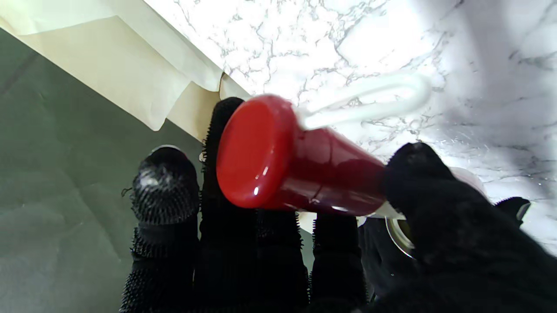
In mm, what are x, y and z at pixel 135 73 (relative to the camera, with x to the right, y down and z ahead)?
(-287, -181, 496)

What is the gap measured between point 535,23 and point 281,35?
0.244 metres

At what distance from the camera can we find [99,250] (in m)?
0.502

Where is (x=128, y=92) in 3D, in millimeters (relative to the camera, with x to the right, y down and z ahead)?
(-300, -139, 491)

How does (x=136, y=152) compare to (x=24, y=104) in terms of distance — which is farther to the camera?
(x=136, y=152)

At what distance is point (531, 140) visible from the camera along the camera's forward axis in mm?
269

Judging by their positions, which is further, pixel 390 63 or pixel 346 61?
pixel 346 61

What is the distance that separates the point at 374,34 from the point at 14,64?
548 millimetres

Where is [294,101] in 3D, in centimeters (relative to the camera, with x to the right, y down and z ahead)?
(4.2, -11.1, 45.5)

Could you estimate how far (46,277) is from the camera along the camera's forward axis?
1.457 feet

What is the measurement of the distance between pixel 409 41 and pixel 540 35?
0.094 metres

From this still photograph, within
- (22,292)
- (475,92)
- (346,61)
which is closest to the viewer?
(475,92)

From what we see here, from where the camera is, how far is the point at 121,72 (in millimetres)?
480

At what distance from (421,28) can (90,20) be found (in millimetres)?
540

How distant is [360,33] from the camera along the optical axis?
256mm

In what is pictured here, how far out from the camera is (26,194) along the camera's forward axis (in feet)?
1.333

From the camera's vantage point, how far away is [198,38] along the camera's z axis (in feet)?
1.370

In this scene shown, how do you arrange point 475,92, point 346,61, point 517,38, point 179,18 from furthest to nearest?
1. point 179,18
2. point 346,61
3. point 475,92
4. point 517,38

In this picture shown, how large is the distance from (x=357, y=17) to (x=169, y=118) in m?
0.457

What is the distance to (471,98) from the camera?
0.850ft

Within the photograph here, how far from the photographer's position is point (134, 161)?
1.699 ft

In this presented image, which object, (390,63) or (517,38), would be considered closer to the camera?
(517,38)

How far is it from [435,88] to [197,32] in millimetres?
366
